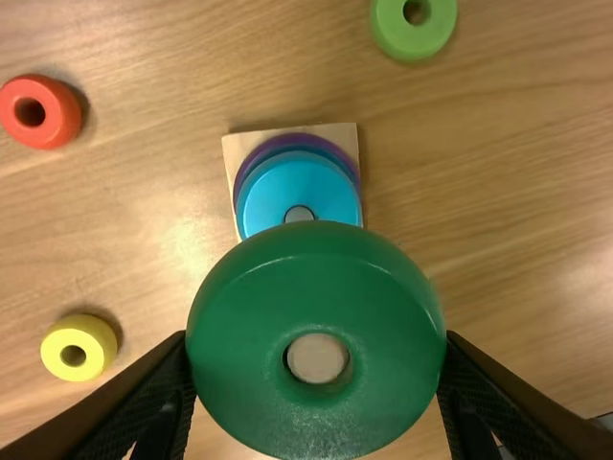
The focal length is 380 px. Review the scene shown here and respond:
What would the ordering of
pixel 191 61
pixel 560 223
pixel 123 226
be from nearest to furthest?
pixel 191 61 → pixel 123 226 → pixel 560 223

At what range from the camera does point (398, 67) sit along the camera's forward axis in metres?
0.245

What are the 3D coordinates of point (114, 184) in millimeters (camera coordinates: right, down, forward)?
(-131, -29, 251)

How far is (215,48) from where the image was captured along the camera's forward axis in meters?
0.233

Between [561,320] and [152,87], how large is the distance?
355mm

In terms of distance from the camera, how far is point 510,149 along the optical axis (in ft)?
0.868

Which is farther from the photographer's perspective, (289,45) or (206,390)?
(289,45)

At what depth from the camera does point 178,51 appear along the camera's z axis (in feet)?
0.762

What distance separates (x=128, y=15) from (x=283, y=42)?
9.5cm

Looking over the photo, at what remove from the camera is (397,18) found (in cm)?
21.8

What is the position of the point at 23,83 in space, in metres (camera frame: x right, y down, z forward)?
(-0.164, -0.083, 0.213)

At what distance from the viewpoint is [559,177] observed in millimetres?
273

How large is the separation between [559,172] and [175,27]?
28.2 cm

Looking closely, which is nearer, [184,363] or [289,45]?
[184,363]

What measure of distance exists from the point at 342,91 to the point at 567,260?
0.717 feet

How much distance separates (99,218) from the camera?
0.256 meters

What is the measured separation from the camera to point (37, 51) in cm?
22.6

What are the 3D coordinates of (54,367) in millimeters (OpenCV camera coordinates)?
(-180, 98, 261)

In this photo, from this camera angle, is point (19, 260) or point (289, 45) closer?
point (289, 45)

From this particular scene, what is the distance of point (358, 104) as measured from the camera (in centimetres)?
24.9

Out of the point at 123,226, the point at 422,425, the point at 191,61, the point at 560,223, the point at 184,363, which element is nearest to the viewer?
the point at 184,363

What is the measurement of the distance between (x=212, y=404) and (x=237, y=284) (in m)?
0.029

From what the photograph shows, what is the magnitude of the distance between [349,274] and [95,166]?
236 millimetres
